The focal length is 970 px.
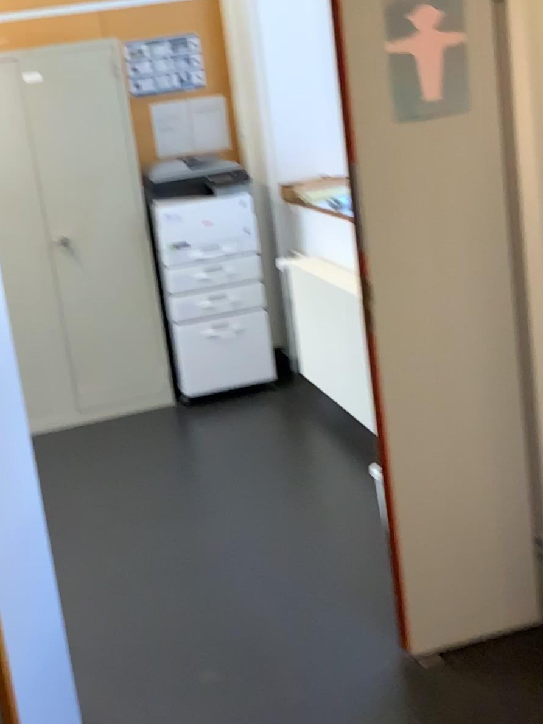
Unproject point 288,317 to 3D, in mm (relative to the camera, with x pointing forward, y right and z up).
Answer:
(4674, 81, 215)

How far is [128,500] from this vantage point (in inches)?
153

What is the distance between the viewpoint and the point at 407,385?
8.52 ft

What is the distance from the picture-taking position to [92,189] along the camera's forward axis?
477 centimetres

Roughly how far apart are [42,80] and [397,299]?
2765 millimetres

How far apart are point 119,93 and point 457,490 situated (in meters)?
2.88

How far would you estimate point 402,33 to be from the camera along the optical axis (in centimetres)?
235

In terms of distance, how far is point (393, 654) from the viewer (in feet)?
9.08

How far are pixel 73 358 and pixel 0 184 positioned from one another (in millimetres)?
941

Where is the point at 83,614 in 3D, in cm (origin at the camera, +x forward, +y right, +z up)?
(314, -60, -79)

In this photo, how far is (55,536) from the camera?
3.64 metres

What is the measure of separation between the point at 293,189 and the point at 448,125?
7.77 feet

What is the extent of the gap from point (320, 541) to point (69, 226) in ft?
7.23

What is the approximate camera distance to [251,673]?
2.73 metres

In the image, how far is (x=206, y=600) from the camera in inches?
123

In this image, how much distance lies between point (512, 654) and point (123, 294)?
9.27ft

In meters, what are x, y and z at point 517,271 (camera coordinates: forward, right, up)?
(2.64, 0.66, 0.24)

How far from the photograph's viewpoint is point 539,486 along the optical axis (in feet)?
9.31
